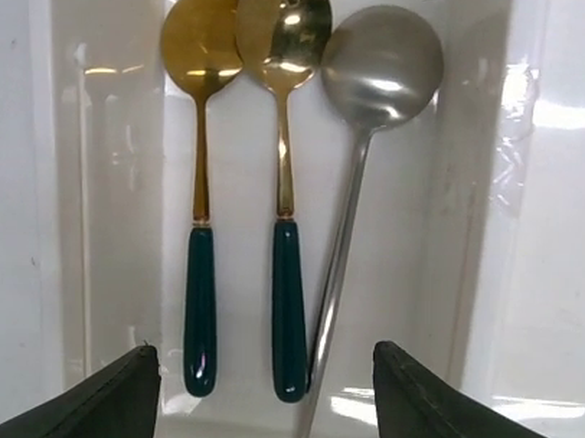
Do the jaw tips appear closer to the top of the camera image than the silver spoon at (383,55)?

No.

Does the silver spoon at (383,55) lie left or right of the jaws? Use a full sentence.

Horizontally, the silver spoon at (383,55) is offset from the gripper to the right.

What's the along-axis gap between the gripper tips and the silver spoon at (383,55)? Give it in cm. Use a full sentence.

Along where the gripper points, the separation between its tips and the silver spoon at (383,55) is 13.5 centimeters.

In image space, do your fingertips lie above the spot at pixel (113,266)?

No.

